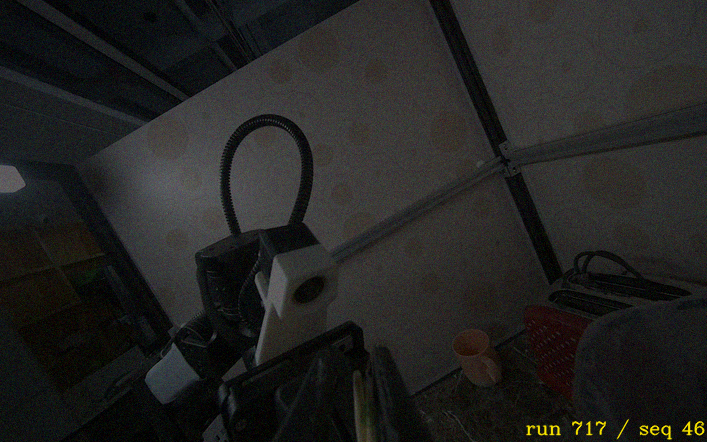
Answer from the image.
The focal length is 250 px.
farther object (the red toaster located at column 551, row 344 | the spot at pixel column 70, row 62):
the spot at pixel column 70, row 62
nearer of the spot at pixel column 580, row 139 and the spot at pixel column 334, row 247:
the spot at pixel column 580, row 139
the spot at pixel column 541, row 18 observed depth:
44.9 cm
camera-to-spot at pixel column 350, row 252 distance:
66.6 cm
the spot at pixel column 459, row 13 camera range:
61.8 cm
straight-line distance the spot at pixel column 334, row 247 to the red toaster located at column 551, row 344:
50.0 cm
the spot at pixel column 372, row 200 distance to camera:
68.6 cm
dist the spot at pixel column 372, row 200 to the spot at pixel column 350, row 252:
14.7 cm
